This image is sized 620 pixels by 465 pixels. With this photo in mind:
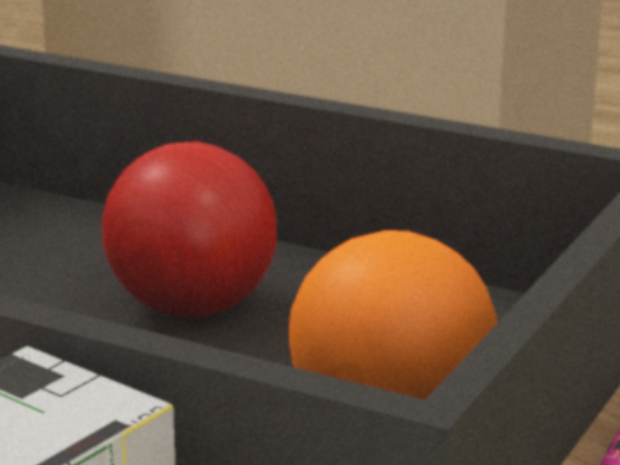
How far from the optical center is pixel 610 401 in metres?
0.700

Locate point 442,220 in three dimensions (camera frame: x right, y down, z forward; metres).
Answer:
(0.061, -0.006, 0.793)

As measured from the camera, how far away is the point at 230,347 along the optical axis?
2.415 feet

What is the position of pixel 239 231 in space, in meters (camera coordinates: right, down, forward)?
(-0.030, 0.000, 0.724)

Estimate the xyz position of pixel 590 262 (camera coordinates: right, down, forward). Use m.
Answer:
(0.105, 0.011, 0.644)

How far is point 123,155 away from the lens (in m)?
0.866

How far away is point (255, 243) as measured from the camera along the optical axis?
731 millimetres

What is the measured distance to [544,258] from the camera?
2.542 ft

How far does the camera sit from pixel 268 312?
767mm

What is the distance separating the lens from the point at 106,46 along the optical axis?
2.448 meters

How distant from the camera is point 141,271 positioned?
730 millimetres

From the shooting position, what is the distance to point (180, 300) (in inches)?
28.85
